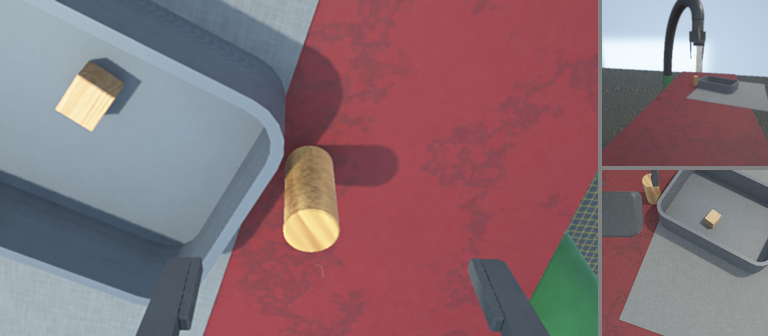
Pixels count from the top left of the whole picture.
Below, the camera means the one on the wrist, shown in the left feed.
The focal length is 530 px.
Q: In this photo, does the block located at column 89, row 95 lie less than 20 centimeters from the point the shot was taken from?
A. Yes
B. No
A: B.
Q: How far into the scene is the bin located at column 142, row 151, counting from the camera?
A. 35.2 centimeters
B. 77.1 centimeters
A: A.
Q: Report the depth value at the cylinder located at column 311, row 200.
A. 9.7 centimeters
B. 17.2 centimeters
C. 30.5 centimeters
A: C.
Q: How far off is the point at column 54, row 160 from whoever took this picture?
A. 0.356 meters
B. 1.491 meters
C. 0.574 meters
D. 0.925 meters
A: A.
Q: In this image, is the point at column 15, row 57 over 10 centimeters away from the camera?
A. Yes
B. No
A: A.
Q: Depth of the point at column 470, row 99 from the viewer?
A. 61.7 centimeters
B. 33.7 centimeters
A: B.
